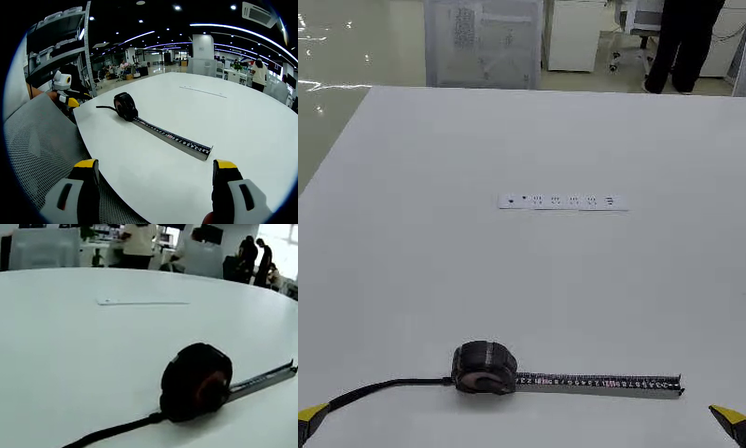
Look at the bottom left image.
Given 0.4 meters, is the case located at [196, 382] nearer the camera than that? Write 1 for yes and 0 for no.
1
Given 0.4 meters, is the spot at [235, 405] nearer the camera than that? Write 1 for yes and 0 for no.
1
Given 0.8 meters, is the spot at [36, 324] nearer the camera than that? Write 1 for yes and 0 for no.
1
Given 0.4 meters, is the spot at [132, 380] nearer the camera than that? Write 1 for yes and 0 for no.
1
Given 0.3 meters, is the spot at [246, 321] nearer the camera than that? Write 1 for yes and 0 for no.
0
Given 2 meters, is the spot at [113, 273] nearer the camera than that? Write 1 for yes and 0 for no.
1
